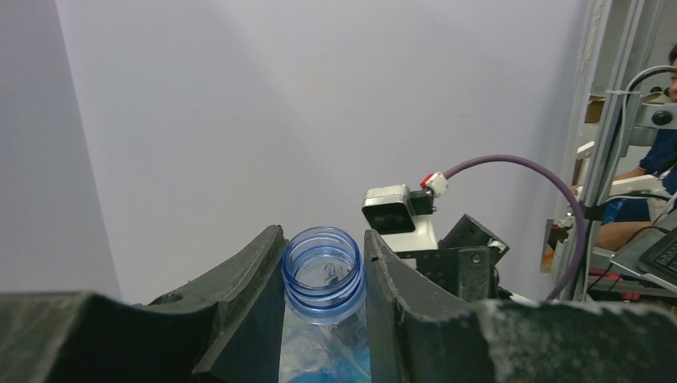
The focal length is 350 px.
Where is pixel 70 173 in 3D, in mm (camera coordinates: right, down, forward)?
(-572, -48, 735)

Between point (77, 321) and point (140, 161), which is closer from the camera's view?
point (77, 321)

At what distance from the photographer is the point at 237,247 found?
80.5 centimetres

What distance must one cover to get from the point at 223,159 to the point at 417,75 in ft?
1.425

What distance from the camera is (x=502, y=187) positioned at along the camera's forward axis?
0.717 meters

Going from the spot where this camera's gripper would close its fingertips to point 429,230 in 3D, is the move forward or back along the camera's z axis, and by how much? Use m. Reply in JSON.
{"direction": "forward", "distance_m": 0.164}

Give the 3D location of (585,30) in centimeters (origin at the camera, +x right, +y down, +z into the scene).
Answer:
(44.1, -29.3, 60.4)

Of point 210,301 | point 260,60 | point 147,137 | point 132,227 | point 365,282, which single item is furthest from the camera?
point 132,227

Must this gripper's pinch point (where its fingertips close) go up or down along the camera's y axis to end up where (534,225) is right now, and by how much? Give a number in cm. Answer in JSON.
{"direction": "down", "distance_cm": 4.6}

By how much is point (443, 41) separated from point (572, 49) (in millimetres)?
230

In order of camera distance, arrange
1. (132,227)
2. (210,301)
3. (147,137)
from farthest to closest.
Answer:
1. (132,227)
2. (147,137)
3. (210,301)

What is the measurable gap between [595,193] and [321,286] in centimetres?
63.8

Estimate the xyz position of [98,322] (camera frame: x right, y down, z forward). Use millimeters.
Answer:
(-25, 14, 36)

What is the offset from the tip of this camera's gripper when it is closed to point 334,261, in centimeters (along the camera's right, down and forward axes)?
(0.4, 0.9, -1.5)

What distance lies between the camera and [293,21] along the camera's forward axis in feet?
2.123

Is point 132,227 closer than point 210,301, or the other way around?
point 210,301

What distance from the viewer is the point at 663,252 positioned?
1.568 feet

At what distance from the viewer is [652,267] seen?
453 millimetres

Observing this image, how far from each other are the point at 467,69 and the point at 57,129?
82.5cm

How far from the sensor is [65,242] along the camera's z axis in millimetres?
734

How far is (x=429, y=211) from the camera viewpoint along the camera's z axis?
31.0 cm

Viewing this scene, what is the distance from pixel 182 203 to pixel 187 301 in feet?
2.584

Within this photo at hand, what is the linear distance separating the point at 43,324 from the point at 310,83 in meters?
0.687

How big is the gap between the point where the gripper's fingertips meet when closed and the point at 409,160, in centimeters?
58.2

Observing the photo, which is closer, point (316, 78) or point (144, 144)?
point (316, 78)

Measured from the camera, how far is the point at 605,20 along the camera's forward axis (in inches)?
23.20

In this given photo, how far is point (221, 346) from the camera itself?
0.064 m
